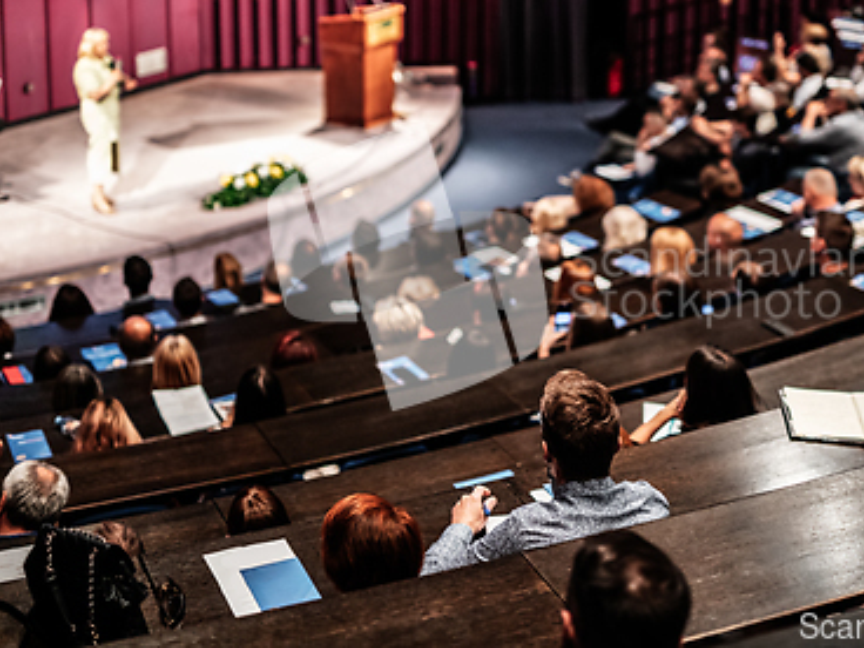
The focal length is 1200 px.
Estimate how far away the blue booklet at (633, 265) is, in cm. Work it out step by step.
Endpoints: (612, 258), (650, 274)
Physical size ~ 20.2 cm
Size in the image = sqrt((650 - 612)**2 + (274 - 258)**2) = 41 px
Distance from the camera = focal length * physical size / size in the image = 1200 * 20.2 / 41 = 591.2 cm
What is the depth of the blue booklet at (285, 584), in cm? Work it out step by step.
Endpoints: (241, 570), (320, 597)
Physical size ~ 18.8 cm
Size in the image = sqrt((320 - 241)**2 + (597 - 570)**2) = 83 px
Distance from the camera = focal length * physical size / size in the image = 1200 * 18.8 / 83 = 271.8 cm
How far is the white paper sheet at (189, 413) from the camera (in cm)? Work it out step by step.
Endpoints: (152, 391), (219, 427)
Physical size ~ 28.9 cm
Size in the image = sqrt((219 - 152)**2 + (427 - 391)**2) = 76 px
Distance from the camera = focal length * physical size / size in the image = 1200 * 28.9 / 76 = 456.3 cm
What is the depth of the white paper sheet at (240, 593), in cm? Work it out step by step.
Endpoints: (211, 573), (295, 554)
Physical size ~ 19.5 cm
Size in the image = sqrt((295 - 211)**2 + (573 - 554)**2) = 86 px
Distance from the camera = focal length * physical size / size in the image = 1200 * 19.5 / 86 = 272.1 cm
